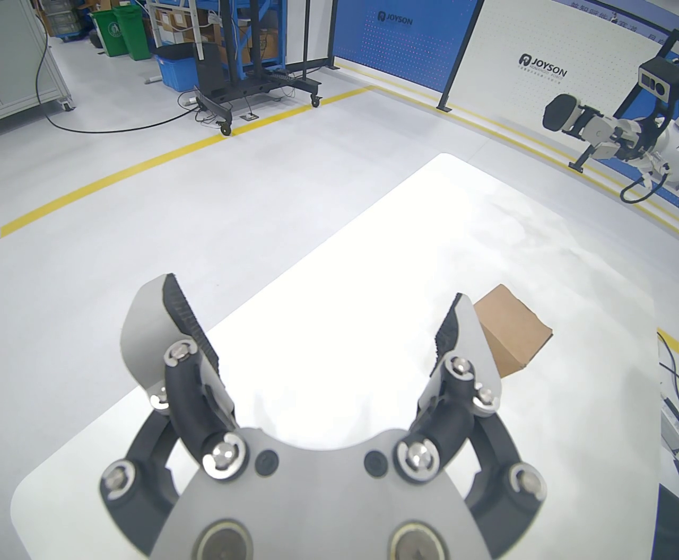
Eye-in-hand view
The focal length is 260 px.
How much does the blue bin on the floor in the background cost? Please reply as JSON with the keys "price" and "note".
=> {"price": null, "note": "The photo can't show what the bin costs."}
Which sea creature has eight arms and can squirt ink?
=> An octopus
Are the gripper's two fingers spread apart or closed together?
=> Spread apart
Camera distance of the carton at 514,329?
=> ~0.28 meters
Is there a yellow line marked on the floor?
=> Yes, yellow lines run along the floor.
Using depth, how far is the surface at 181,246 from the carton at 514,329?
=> ~1.28 meters
